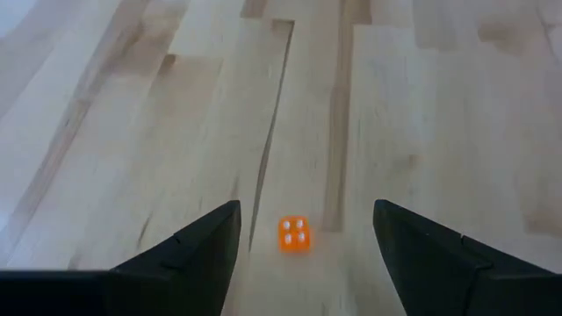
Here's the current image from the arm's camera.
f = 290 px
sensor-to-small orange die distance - 13.6 centimeters.
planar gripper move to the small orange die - Left: 0.5 centimeters; down: 2.2 centimeters.
